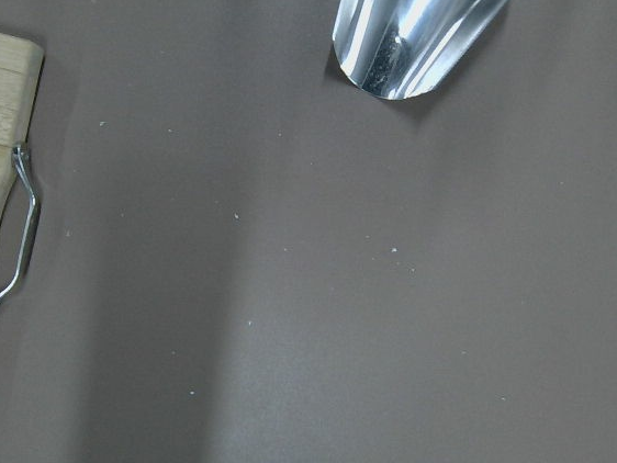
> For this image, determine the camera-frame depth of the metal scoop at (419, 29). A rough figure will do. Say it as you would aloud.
three hundred millimetres
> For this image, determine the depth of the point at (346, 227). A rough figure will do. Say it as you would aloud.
three hundred twenty-five millimetres
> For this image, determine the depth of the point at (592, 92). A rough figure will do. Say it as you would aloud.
three hundred twenty-three millimetres
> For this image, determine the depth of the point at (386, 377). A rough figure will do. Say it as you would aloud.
three hundred thirty-one millimetres
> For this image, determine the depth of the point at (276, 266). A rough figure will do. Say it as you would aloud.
three hundred twenty-six millimetres
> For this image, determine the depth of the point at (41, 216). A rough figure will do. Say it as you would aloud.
three hundred twenty-two millimetres
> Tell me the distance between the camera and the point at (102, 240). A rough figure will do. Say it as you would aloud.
three hundred twenty-four millimetres
